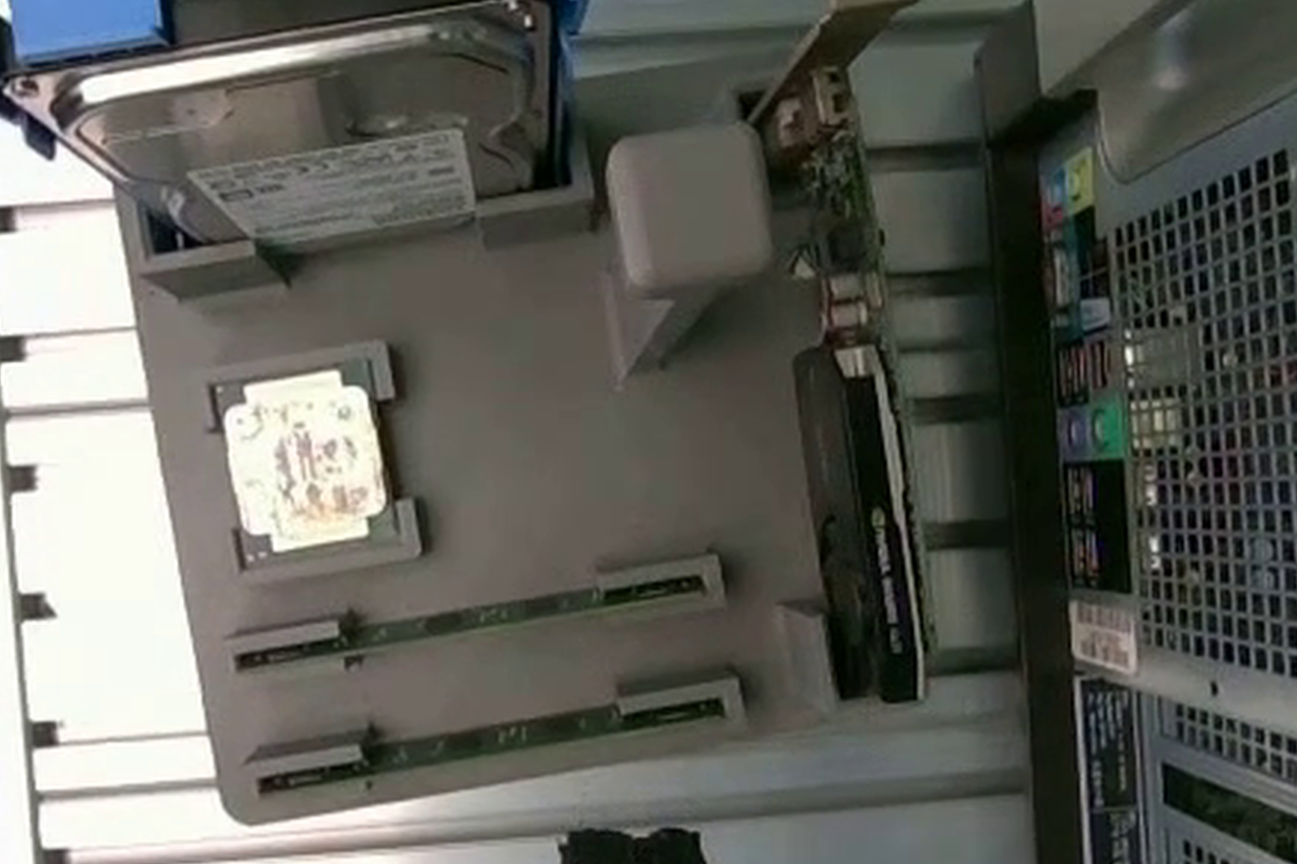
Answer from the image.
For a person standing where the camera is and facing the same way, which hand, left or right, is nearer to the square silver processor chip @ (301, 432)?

Left

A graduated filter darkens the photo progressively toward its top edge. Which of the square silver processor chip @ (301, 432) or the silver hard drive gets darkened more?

The silver hard drive

